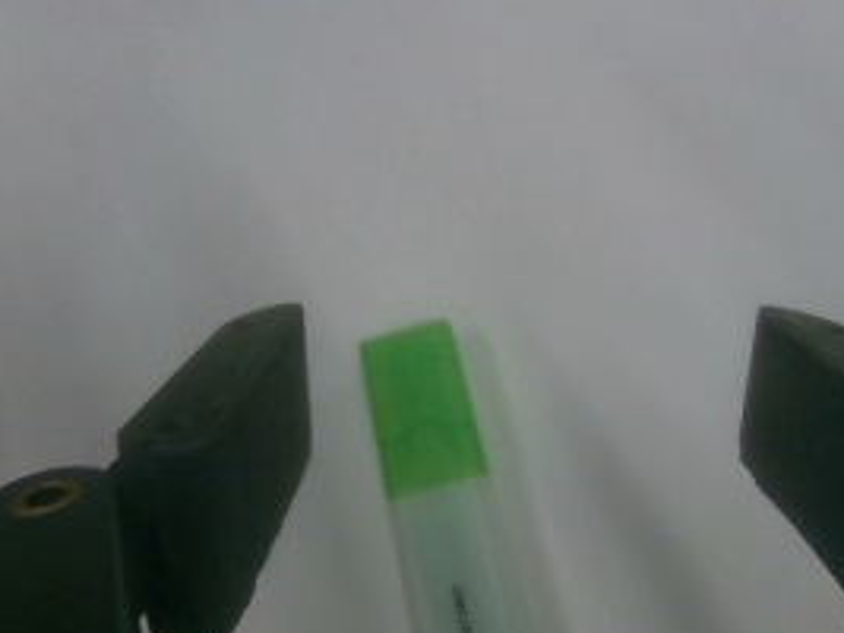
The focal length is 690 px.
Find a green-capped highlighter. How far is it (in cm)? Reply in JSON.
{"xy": [428, 447], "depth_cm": 15.8}
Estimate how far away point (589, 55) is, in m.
0.22
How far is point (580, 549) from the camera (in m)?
0.16
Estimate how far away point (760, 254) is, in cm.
18.3
